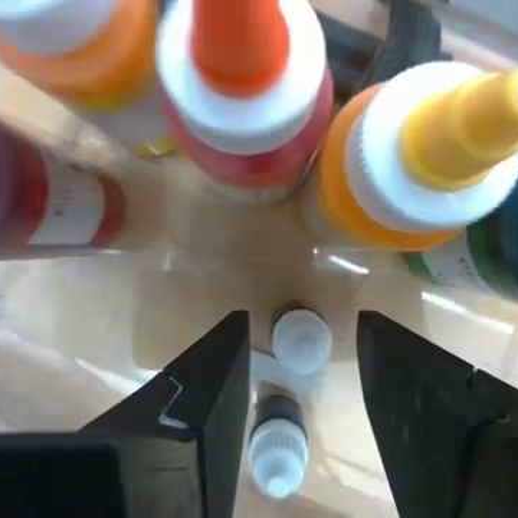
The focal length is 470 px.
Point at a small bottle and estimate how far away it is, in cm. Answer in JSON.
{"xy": [419, 167], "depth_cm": 7.1}
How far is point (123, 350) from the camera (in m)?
0.175
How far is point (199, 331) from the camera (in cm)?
17.5
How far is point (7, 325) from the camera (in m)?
0.175
